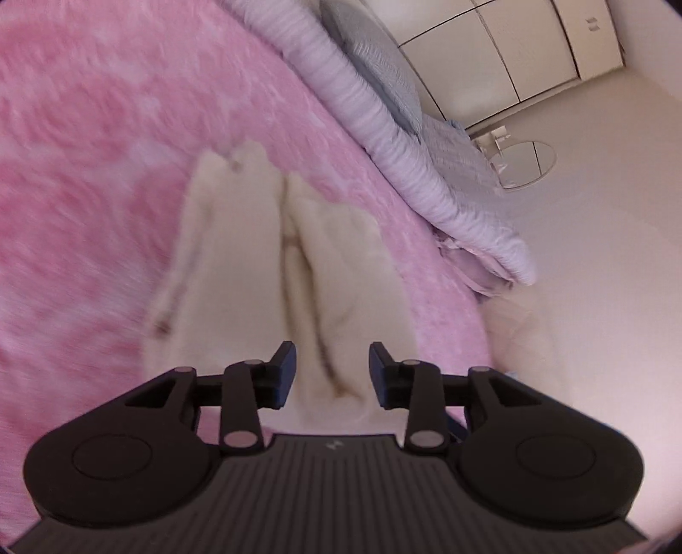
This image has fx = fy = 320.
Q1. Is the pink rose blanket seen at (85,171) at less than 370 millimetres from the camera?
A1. yes

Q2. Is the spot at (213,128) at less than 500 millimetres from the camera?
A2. yes

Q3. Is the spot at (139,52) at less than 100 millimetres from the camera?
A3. no

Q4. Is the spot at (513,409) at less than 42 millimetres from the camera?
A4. no

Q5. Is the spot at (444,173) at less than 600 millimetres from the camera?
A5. no

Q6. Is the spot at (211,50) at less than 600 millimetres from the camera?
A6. yes

